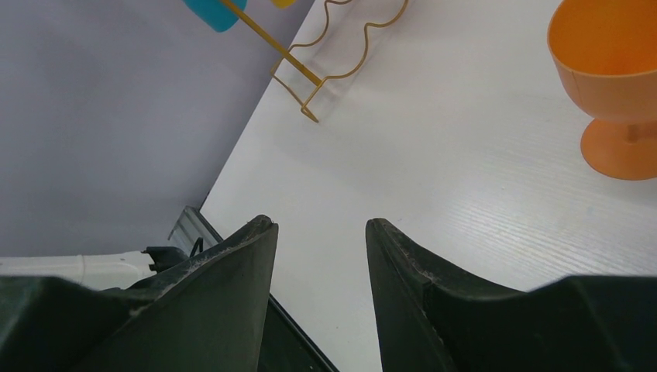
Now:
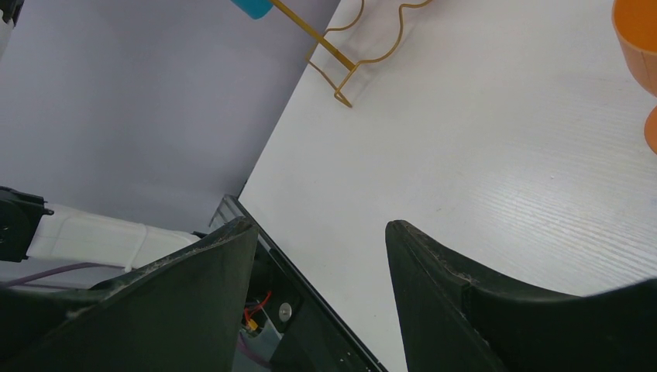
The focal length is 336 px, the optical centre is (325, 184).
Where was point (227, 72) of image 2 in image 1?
[191, 82]
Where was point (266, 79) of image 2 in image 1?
[231, 91]
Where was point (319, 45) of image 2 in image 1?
[284, 60]
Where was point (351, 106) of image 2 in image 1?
[317, 121]
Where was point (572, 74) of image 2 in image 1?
[519, 94]
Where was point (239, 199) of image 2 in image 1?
[200, 211]
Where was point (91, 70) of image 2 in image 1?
[41, 73]
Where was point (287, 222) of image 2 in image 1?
hidden
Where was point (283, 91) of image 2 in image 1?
[248, 104]
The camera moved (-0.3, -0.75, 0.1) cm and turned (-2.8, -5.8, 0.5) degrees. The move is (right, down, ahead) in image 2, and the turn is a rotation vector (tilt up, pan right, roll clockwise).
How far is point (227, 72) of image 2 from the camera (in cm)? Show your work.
Same point in image 1: (191, 82)
Lens distortion: small
Corrected for the turn = (191, 82) rotated by (2.8, 5.8, -0.5) degrees = (226, 69)
Parallax in y = 69 - 72 = -3 px, too small to triangulate
Depth ≈ 70.6 cm
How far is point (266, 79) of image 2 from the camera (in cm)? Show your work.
Same point in image 1: (231, 91)
Lens distortion: small
Corrected for the turn = (231, 91) rotated by (2.8, 5.8, -0.5) degrees = (265, 76)
Parallax in y = 76 - 79 = -3 px, too small to triangulate
Depth ≈ 75.6 cm
